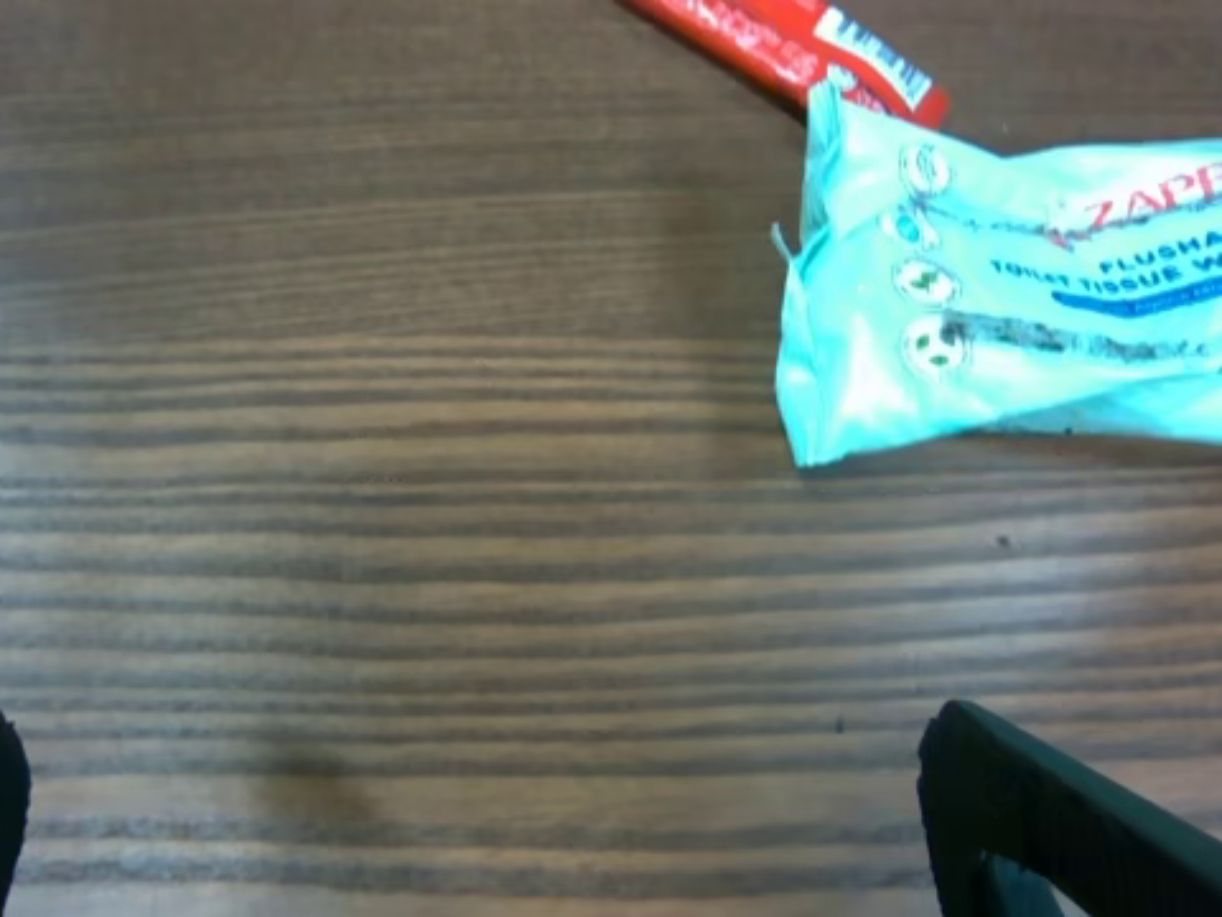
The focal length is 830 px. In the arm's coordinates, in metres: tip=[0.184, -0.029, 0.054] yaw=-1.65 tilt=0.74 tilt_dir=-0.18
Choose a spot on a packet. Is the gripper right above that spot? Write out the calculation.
Packet: pixel (1047, 291)
Spot straight below the gripper: (457, 730)
Gap right in the image ≈ 0.119 m
Gap up in the image ≈ 0.088 m
Image right, in the arm's axes = (cos(yaw), sin(yaw)) = (cos(-1.65), sin(-1.65)) = (-0.079, -0.997)
Image up, in the arm's axes = (-sin(yaw), cos(yaw)) = (0.997, -0.079)
Move = gap right · image right + gap up · image up = 0.119 · (-0.079, -0.997) + 0.088 · (0.997, -0.079) = (0.078, -0.126) m
Target = tip + move = (0.184, -0.029) + (0.078, -0.126) = (0.262, -0.155) m
Length of the move = √(0.078² + (-0.126)²) = 0.148 m
Lined up (within 0.02 m)? 0.148 ≥ 0.02, so no
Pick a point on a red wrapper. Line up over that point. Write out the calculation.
Red wrapper: pixel (793, 42)
Spot straight below the gripper: (457, 730)
Gap right in the image ≈ 0.079 m
Gap up in the image ≈ 0.164 m
Image right, in the arm's axes = (cos(yaw), sin(yaw)) = (cos(-1.65), sin(-1.65)) = (-0.079, -0.997)
Image up, in the arm's axes = (-sin(yaw), cos(yaw)) = (0.997, -0.079)
Move = gap right · image right + gap up · image up = 0.079 · (-0.079, -0.997) + 0.164 · (0.997, -0.079) = (0.157, -0.092) m
Target = tip + move = (0.184, -0.029) + (0.157, -0.092) = (0.341, -0.121) m
Length of the move = √(0.157² + (-0.092)²) = 0.182 m
Lined up to begin with (within 0.02 m)? 0.182 ≥ 0.02, so no
